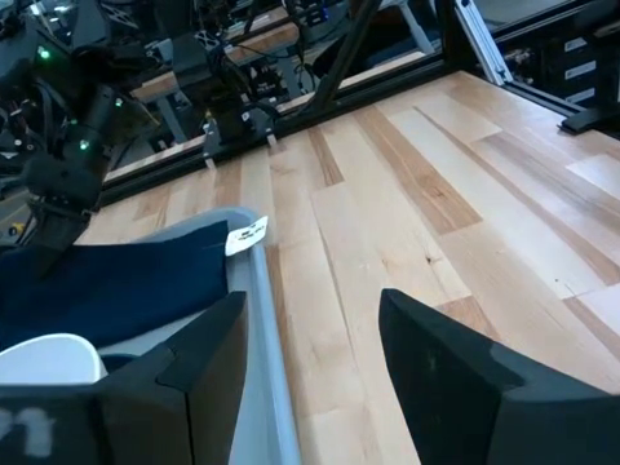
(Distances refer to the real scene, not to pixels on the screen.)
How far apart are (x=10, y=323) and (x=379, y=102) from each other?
1.878 feet

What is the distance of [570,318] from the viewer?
26.1 centimetres

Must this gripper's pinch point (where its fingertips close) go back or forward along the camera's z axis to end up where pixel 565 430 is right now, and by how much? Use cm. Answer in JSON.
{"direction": "back", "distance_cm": 6.0}

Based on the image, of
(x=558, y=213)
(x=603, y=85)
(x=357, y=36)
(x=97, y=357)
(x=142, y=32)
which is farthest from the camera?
(x=603, y=85)

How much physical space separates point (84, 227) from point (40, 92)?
0.429 feet

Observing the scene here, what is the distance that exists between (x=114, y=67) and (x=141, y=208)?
0.263m

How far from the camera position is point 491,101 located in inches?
21.19

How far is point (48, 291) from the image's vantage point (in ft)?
1.296

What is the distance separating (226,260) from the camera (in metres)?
0.431

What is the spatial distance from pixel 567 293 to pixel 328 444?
177 millimetres

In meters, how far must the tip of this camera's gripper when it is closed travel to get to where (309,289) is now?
0.246

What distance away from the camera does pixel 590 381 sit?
0.743 ft

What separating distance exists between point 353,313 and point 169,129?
73.89 inches

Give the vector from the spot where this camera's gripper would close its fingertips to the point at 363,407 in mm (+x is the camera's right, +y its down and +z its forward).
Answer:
(30, 85, 142)

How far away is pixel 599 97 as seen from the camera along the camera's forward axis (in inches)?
27.87

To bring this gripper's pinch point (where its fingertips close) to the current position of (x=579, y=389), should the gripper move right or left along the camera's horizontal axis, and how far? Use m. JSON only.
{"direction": "right", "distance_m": 0.037}

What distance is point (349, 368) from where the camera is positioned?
0.277 metres

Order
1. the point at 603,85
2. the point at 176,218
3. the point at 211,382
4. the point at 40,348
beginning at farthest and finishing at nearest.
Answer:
the point at 603,85 → the point at 176,218 → the point at 40,348 → the point at 211,382

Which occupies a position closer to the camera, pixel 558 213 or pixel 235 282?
pixel 558 213

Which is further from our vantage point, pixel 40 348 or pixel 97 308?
pixel 97 308

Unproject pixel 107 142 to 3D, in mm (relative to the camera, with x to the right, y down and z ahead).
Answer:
(-203, -90, 404)

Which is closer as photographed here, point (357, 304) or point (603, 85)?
point (357, 304)

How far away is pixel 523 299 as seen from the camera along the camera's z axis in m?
0.282

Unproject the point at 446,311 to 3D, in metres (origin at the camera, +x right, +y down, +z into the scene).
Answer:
(0.092, 0.054, 0.292)

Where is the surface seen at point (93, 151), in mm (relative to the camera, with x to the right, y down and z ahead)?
(-210, -78, 390)

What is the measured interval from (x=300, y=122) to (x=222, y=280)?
0.373m

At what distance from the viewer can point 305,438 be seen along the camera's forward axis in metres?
0.246
